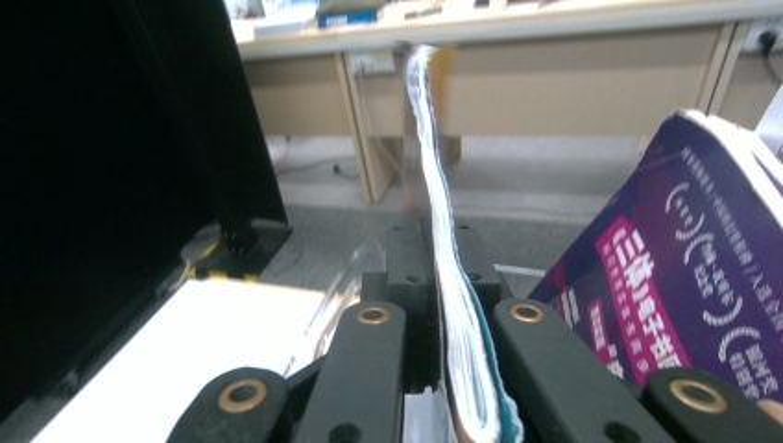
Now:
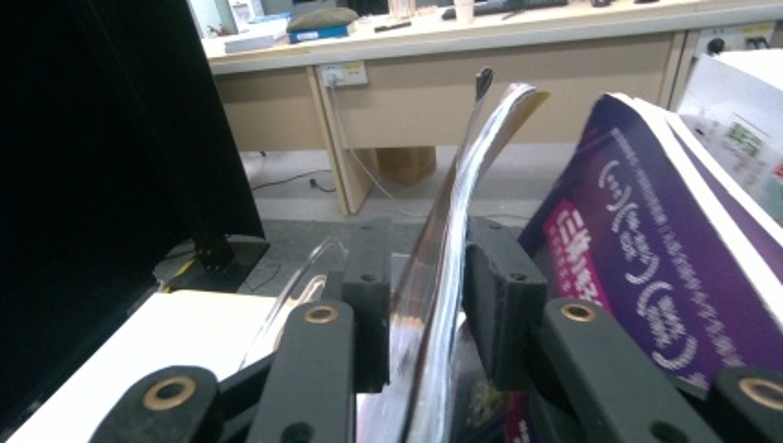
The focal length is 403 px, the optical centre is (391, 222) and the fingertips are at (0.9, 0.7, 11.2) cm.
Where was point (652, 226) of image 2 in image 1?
[734, 263]
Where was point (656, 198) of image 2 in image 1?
[738, 232]
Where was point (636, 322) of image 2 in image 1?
[717, 368]
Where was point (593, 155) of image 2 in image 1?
[659, 176]
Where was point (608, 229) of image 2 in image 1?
[678, 259]
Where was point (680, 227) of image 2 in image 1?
[769, 269]
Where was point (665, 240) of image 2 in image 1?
[751, 282]
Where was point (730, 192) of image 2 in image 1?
out of view
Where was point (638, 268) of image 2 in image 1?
[717, 308]
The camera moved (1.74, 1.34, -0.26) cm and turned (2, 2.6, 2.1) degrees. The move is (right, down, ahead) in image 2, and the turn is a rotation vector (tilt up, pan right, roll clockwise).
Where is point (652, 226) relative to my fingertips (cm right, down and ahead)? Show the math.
Same point in image 1: (734, 263)
Lens distortion: small
Without the rotation = (734, 263) rotated by (-2, -2.6, -2.1) degrees = (706, 264)
Parallax in x = 706 - 652 = 54 px
Pixels from centre = 706 - 391 = 315 px
Depth = (focal length × move right - pixels from centre × move ahead) / parallax = (403 × 1.74 - 315 × (-0.26)) / 54 = (701.22 - (-81.9)) / 54 = 783.12 / 54 = 14.5 cm
Right of the camera = (x - centre x) × depth / focal length = (652 - 391) × 14.5 / 403 = 9.4 cm
Down from the camera = (y - centre y) × depth / focal length = (226 - 222) × 14.5 / 403 = 0.1 cm
From the fingertips = (right, down, depth) - fingertips = (9.4, 0.1, 14.5) - (0.9, 0.7, 11.2) = (8.5, -0.6, 3.3) cm
If I closed now, would that point be between the fingertips? no
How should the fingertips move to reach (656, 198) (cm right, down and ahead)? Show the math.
Same point in image 1: (738, 232)
Lens distortion: small
Without the rotation = (738, 232) rotated by (-2, -2.6, -2.1) degrees = (708, 234)
Parallax in x = 708 - 656 = 52 px
Pixels from centre = 708 - 391 = 317 px
Depth = (focal length × move right - pixels from centre × move ahead) / parallax = (403 × 1.74 - 317 × (-0.26)) / 52 = (701.22 - (-82.42)) / 52 = 783.64 / 52 = 15.1 cm
Right of the camera = (x - centre x) × depth / focal length = (656 - 391) × 15.1 / 403 = 9.9 cm
Down from the camera = (y - centre y) × depth / focal length = (198 - 222) × 15.1 / 403 = -0.9 cm
From the fingertips = (right, down, depth) - fingertips = (9.9, -0.9, 15.1) - (0.9, 0.7, 11.2) = (9.0, -1.6, 3.9) cm
If I closed now, would that point be between the fingertips? no
